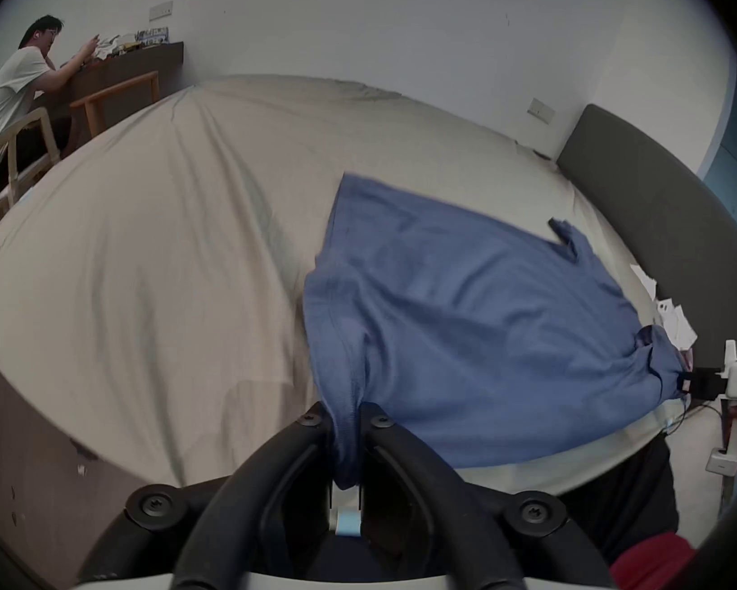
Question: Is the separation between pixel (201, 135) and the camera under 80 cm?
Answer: yep

